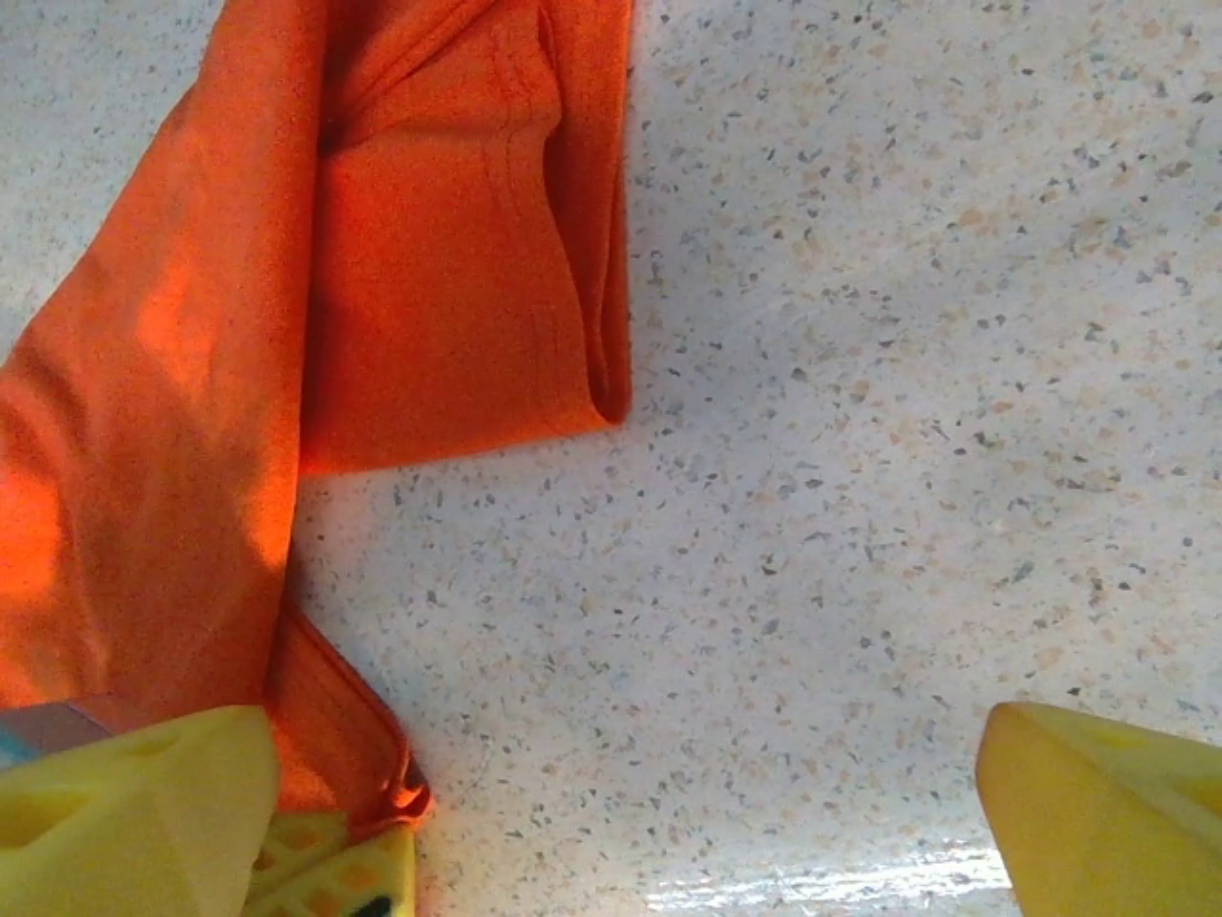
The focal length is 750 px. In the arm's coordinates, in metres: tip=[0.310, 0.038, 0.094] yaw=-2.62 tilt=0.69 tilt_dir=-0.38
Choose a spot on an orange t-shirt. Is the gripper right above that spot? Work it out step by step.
Orange t-shirt: at (438, 270)
Where the gripper would land: (794, 640)
Offset right in the image ≈ -0.089 m
Offset up in the image ≈ 0.094 m
Image right, in the arm's axes = (cos(yaw), sin(yaw)) = (cos(-2.62), sin(-2.62)) = (-0.867, -0.498)
Image up, in the arm's axes = (-sin(yaw), cos(yaw)) = (0.498, -0.867)
Move = offset right · image right + offset up · image up = -0.089 · (-0.867, -0.498) + 0.094 · (0.498, -0.867) = (0.124, -0.037) m
Goal = tip + move = (0.310, 0.038) + (0.124, -0.037) = (0.434, 0.001) m
Distance to move = √(0.124² + (-0.037)²) = 0.129 m
Lined up (within 0.02 m)? 0.129 ≥ 0.02, so no
